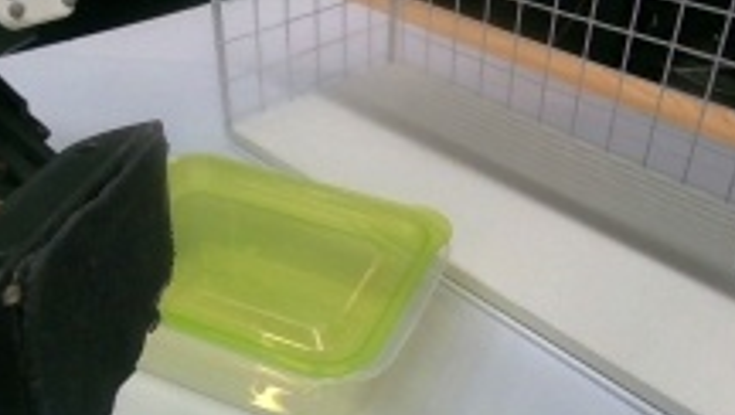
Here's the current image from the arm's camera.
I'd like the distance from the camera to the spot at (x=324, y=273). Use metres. About 0.363 metres from the camera.
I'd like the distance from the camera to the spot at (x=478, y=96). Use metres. About 0.520 metres from the camera.
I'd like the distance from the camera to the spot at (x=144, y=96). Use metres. About 0.540 metres from the camera.
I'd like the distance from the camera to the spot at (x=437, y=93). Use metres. About 0.522 metres from the camera.
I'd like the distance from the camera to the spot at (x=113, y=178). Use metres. About 0.080 metres from the camera.
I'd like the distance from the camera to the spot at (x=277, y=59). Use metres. About 0.595 metres from the camera.
